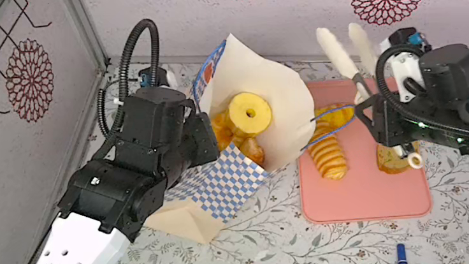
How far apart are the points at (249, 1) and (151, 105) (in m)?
0.69
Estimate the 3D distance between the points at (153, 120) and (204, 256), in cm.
47.9
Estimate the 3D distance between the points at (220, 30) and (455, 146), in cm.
81.7
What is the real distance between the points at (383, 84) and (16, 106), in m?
0.76
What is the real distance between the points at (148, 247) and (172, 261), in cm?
5.7
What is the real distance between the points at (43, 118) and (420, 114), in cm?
83.3
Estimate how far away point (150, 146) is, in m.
0.52
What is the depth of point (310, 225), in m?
0.94
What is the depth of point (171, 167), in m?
0.56
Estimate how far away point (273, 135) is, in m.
0.97
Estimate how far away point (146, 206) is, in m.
0.50
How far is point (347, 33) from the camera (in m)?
0.75
